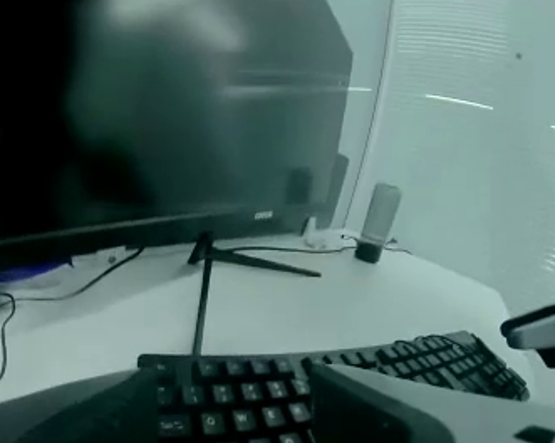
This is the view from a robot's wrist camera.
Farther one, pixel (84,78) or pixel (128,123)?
Pixel (128,123), it's more distant.
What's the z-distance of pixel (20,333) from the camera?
Around 14.6 centimeters.
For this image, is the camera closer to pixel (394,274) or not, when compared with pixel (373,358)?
No
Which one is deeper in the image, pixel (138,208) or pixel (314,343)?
Pixel (314,343), by depth.
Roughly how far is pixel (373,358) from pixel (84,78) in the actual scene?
30.0 centimeters or so.
